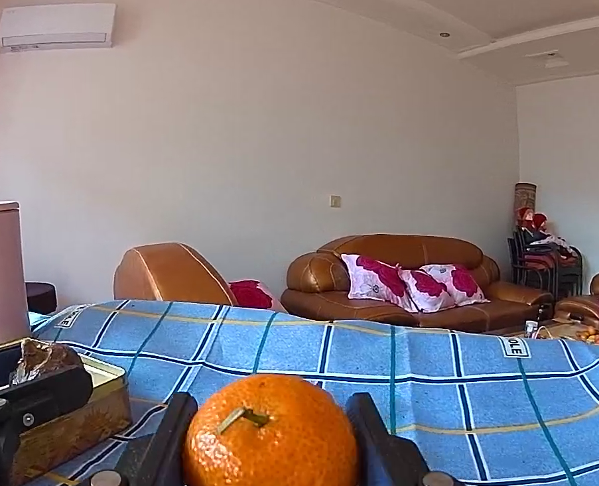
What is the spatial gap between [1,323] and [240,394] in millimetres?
565

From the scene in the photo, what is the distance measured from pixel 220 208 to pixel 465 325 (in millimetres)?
1827

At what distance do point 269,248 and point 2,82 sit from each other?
225.2 cm

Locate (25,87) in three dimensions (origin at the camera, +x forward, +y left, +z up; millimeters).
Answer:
(2092, 1742, 1092)

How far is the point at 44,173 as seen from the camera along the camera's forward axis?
86.91 inches

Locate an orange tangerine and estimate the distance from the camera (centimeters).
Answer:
(272, 458), 7.8 centimeters

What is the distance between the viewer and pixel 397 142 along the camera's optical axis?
342.9cm

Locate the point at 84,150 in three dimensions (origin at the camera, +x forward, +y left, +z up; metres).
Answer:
(2.325, 1.360, 0.635)

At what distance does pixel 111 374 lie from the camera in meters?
0.353

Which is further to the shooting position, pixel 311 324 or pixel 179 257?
pixel 179 257

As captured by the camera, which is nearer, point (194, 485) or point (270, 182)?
point (194, 485)

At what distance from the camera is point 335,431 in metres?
0.087

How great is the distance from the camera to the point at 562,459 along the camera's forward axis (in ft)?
0.860

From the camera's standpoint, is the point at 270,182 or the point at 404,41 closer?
the point at 270,182

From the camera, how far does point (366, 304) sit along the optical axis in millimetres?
2357

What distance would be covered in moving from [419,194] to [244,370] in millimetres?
3349

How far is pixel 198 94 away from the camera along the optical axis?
2646 mm

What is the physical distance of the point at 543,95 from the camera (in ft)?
12.813
